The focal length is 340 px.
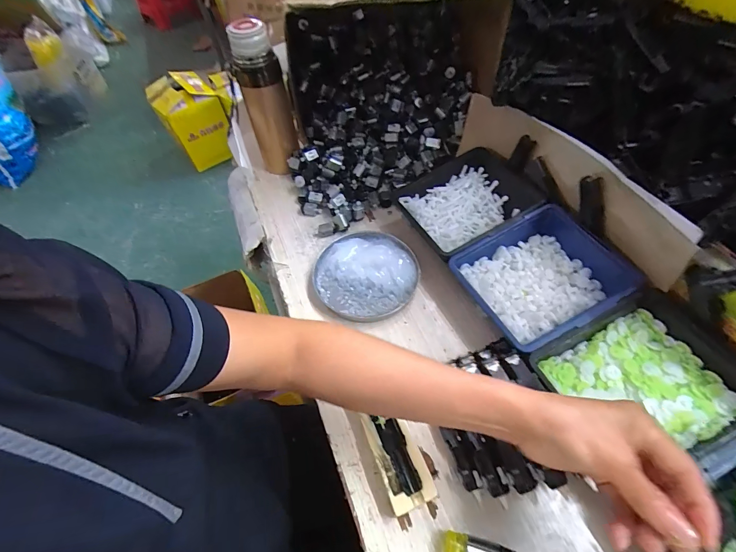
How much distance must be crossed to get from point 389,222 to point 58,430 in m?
0.471

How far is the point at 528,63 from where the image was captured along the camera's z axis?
1.530 feet

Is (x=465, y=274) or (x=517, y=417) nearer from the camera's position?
(x=517, y=417)

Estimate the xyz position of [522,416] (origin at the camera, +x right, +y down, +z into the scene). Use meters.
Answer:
(0.109, 0.099, 0.241)

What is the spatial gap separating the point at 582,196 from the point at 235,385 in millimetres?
436

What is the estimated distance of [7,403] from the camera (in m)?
0.150

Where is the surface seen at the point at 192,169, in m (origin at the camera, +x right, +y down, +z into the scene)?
(-0.939, -0.570, 1.826)

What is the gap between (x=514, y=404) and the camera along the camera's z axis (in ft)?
0.809

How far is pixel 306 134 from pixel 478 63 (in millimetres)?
319

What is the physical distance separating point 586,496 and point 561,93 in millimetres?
455

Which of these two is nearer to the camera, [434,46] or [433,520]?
[433,520]

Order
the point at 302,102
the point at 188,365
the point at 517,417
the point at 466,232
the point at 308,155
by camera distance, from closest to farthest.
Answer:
the point at 188,365, the point at 517,417, the point at 466,232, the point at 308,155, the point at 302,102

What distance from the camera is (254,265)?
1.875ft

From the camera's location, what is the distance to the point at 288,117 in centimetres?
61.6

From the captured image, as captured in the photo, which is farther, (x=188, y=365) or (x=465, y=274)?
(x=465, y=274)

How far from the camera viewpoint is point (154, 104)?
1.670 meters

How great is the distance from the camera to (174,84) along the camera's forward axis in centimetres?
165.6

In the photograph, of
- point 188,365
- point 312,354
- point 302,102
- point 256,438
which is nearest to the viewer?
point 188,365

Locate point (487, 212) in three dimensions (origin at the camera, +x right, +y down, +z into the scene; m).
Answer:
(0.181, -0.096, 0.515)

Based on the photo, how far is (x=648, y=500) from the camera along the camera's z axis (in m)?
0.207

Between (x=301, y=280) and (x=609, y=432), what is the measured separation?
1.272 ft

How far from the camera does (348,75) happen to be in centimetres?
62.2

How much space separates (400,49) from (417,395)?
60.7 centimetres
